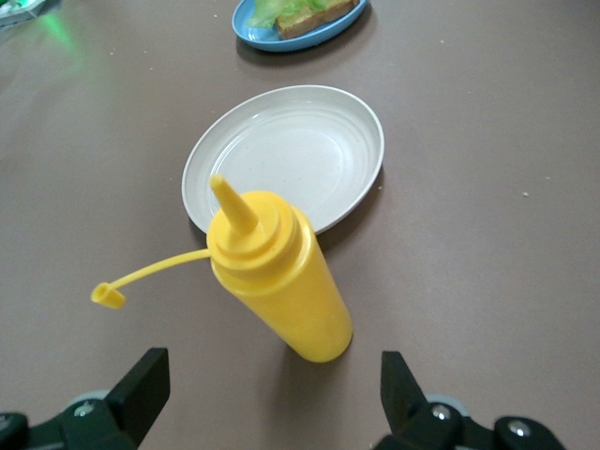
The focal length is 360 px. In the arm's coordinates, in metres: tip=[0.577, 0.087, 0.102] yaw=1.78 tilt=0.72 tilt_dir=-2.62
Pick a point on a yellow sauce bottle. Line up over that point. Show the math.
Yellow sauce bottle: pixel (267, 260)
Going straight down, the gripper lands at: (325, 389)
Gap right in the image ≈ 0.009 m (measured in the arm's xy plane; from this camera angle, the point appears left of the landing spot)
Gap up in the image ≈ 0.028 m
Image right, in the arm's axes = (cos(yaw), sin(yaw)) = (cos(1.78), sin(1.78)) = (-0.208, 0.978)
Image up, in the arm's axes = (-sin(yaw), cos(yaw)) = (-0.978, -0.208)
Move = gap right · image right + gap up · image up = 0.009 · (-0.208, 0.978) + 0.028 · (-0.978, -0.208) = (-0.029, 0.003) m
New position = tip + move = (0.577, 0.087) + (-0.029, 0.003) = (0.548, 0.090) m
Length of the move = √((-0.029)² + 0.003²) = 0.029 m
Already lined up (within 0.02 m)? 0.029 ≥ 0.02, so no
